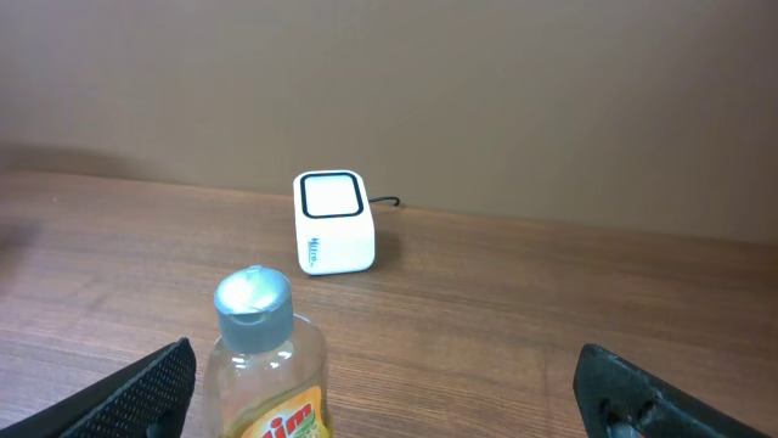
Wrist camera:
In a selfie-style mirrored version of this photo, is the bottle at (x=265, y=371) on the right side? Answer: Yes.
Starting at the camera, which would the arm touch after the shorter straight move, the white barcode scanner or the bottle at (x=265, y=371)? Answer: The bottle.
If the photo is rotated 90 degrees clockwise, which ends up farther right: the bottle at (x=265, y=371) or the white barcode scanner? Answer: The white barcode scanner.
Sweeping your gaze up the frame from its lower edge, which would you notice first, the bottle at (x=265, y=371) or the white barcode scanner? Answer: The bottle.
Suppose a depth-based mist overlay is applied to the picture. Which of the bottle at (x=265, y=371) or the white barcode scanner would be hidden more by the mist? Answer: The white barcode scanner.
Tapping the bottle at (x=265, y=371) on its left edge sends it which way, toward the centre or away from the centre of the image? Answer: Toward the centre.
